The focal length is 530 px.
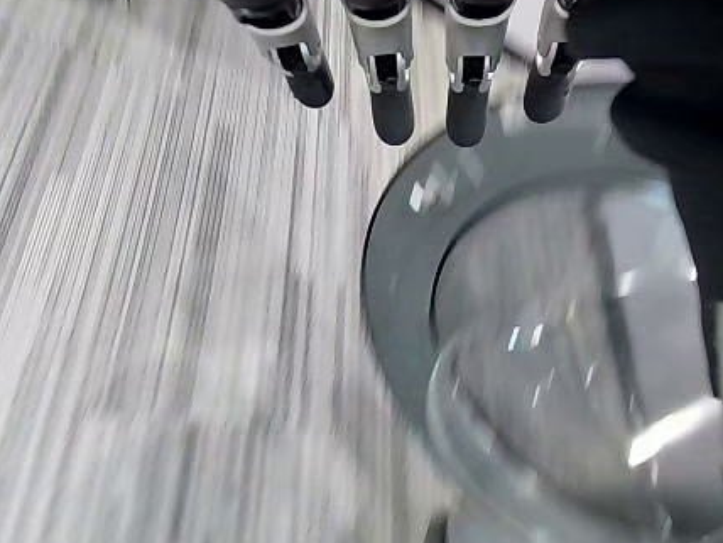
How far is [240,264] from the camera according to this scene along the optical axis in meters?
0.73

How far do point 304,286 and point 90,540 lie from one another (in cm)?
36.0

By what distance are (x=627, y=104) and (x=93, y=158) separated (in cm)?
71.8

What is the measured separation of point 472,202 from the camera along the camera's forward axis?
14.86 inches

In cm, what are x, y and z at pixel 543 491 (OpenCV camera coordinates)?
(14.2, 17.2, 40.5)

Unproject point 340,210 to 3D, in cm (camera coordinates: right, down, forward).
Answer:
(-3.1, -9.7, 84.4)

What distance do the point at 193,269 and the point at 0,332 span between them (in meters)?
0.19

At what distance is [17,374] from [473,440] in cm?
44.7

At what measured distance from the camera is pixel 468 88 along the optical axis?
0.15 m

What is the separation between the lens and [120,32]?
75.9 centimetres

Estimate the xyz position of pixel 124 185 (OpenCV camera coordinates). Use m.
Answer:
(-0.283, -0.106, 0.689)

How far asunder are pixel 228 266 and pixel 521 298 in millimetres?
449

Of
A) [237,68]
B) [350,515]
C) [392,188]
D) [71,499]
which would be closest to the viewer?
[392,188]

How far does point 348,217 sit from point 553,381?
1.713ft

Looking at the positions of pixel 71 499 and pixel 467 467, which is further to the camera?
pixel 71 499

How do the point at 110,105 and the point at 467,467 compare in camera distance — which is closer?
the point at 467,467

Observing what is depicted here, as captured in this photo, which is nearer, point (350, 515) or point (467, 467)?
point (467, 467)

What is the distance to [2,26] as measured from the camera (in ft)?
2.24

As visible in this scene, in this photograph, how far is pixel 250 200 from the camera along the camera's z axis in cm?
77.2

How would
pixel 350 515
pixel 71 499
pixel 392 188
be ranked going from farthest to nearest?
pixel 350 515
pixel 71 499
pixel 392 188

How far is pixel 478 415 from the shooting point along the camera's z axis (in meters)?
0.41

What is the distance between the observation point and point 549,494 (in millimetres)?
403

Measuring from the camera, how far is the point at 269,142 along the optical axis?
821mm
